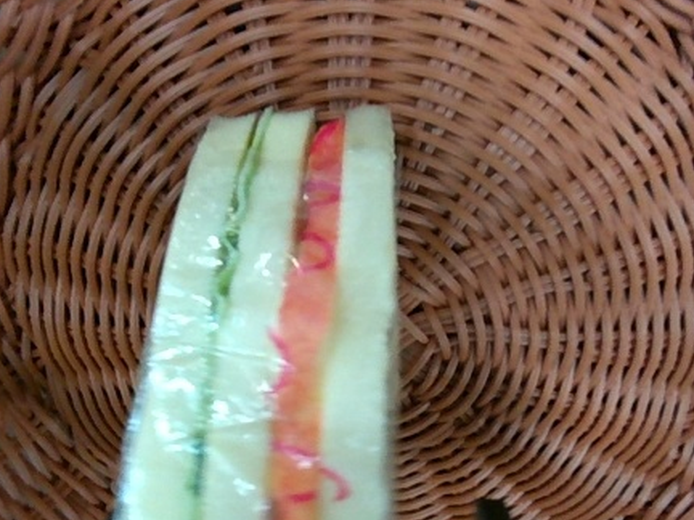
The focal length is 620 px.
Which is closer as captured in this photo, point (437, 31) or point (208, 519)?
point (208, 519)

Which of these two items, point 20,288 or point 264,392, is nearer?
point 264,392

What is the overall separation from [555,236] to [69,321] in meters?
0.148

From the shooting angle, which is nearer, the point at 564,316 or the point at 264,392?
the point at 264,392

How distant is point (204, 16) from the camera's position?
0.163m

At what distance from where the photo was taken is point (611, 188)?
165 millimetres

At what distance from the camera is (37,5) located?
16.0cm

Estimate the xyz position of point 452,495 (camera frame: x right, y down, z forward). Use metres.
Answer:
(0.036, 0.080, 0.204)

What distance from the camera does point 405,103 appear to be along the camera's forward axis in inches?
6.58

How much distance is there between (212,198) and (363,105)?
0.053 m

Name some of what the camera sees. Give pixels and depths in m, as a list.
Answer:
- sandwich (269,453): 0.113 m

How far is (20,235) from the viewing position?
18.9 cm

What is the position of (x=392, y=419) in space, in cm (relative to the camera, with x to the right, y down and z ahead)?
(0.9, 3.2, 12.1)

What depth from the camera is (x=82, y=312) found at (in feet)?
0.636

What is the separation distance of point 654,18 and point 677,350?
9.0cm

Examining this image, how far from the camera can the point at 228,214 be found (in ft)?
0.443

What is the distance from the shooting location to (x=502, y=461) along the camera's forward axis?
0.644 feet

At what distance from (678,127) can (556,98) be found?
35mm
